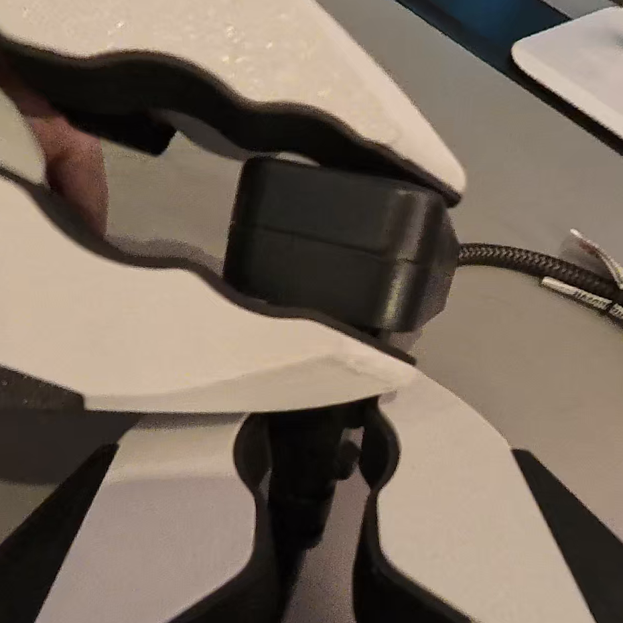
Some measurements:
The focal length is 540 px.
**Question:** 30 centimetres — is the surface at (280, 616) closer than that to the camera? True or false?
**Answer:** true

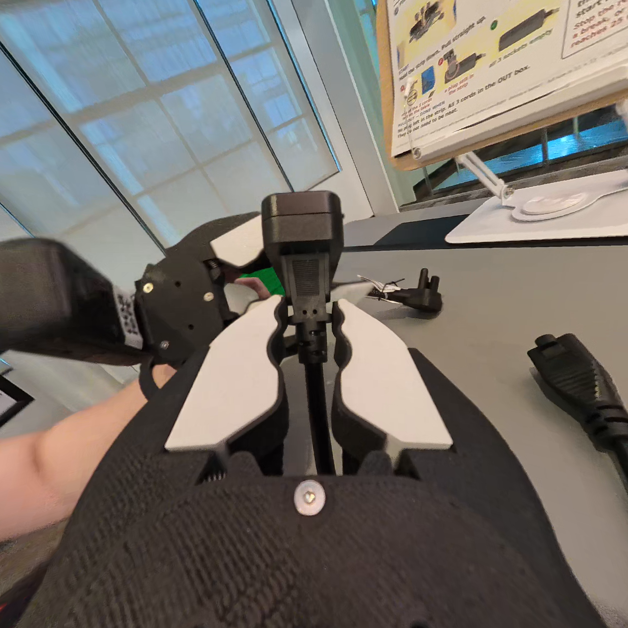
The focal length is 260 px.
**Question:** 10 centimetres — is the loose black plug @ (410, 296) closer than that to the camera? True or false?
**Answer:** false

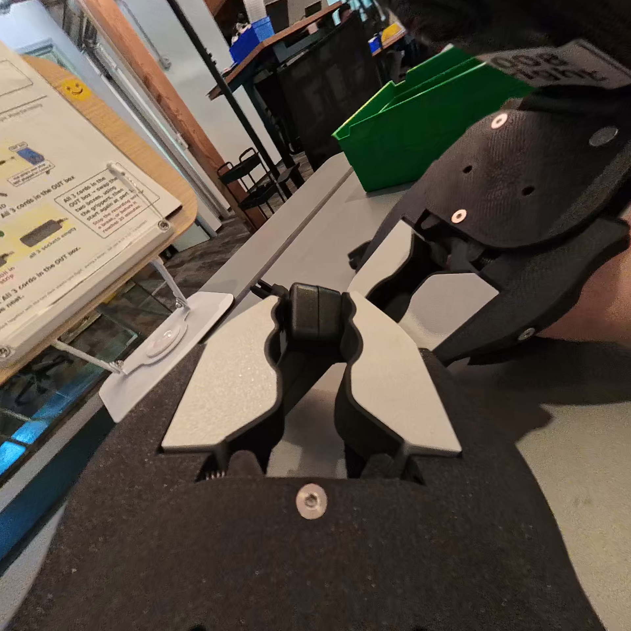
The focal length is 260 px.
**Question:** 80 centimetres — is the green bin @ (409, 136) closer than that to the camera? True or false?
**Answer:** true

